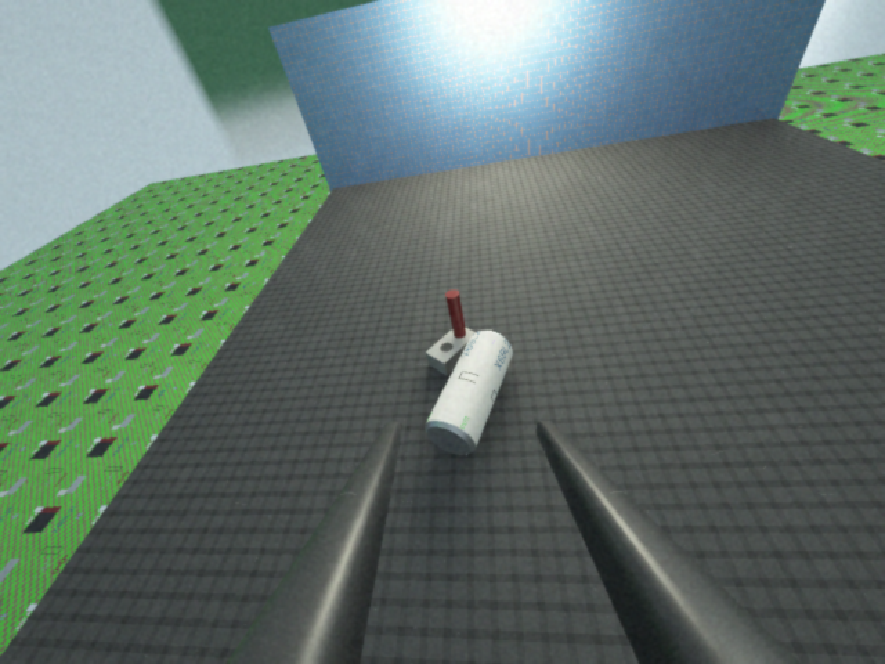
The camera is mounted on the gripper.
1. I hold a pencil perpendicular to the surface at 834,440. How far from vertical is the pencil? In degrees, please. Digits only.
0
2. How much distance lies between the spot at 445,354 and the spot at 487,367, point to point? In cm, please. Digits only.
7.5
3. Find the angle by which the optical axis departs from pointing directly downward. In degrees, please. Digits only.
48
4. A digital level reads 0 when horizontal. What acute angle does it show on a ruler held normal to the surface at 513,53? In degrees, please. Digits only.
0
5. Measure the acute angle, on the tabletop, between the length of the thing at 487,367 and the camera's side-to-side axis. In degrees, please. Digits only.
66
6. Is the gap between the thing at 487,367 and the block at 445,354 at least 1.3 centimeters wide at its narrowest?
nope
